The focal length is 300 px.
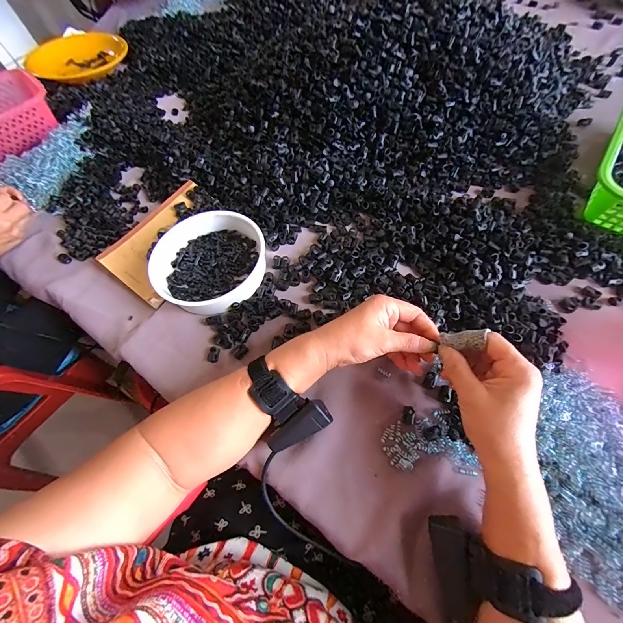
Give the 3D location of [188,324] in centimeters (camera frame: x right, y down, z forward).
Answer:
(-17.6, 1.9, 43.1)

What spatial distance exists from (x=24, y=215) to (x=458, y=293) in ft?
2.356

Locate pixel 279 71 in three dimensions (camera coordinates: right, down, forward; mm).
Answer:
(-58, -428, 537)

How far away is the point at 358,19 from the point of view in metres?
0.503

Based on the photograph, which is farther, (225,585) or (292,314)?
(292,314)

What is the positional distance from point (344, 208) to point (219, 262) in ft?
0.715

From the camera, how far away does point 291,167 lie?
1.681 ft

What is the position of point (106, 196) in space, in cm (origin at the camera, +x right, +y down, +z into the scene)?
(-38.3, -21.5, 56.4)

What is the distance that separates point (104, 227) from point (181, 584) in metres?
0.534

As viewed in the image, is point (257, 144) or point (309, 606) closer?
point (309, 606)

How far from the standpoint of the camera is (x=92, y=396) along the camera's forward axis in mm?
676

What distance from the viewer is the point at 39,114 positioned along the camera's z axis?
613 mm

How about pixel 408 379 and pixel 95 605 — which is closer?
pixel 95 605

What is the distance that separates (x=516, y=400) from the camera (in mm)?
252

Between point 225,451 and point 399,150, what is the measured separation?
52.8 cm

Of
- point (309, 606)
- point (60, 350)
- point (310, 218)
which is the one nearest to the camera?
point (309, 606)

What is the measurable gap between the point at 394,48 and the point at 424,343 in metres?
0.504

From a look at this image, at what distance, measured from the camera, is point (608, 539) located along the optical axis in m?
0.284

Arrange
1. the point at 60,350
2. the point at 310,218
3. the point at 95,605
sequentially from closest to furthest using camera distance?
the point at 95,605 → the point at 310,218 → the point at 60,350

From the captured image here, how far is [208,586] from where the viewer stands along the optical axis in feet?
0.757

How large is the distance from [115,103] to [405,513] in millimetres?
916

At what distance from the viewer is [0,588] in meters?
0.157

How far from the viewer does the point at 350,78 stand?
505 millimetres
